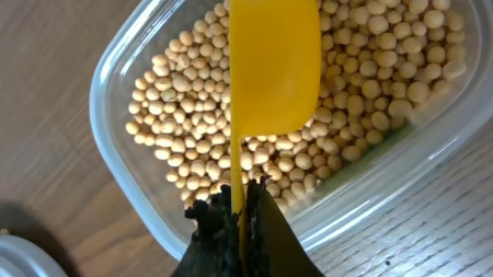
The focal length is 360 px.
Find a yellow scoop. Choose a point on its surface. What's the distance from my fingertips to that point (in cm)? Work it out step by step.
Where the fingertips would meet: at (232, 227), depth ≈ 9.5 cm
Yellow scoop: at (274, 16), depth ≈ 11.7 cm
Ahead = object depth - fingertip depth = 11.7 - 9.5 = 2.2 cm
Right of the fingertips ≈ 1.4 cm
Down from the fingertips ≈ -6.1 cm
Straight-line distance = √(ahead² + right² + down²) = √(2.2² + 1.4² + (-6.1)²) = 6.6 cm
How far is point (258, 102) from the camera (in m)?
0.115
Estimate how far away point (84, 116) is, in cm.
26.4
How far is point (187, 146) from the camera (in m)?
0.172
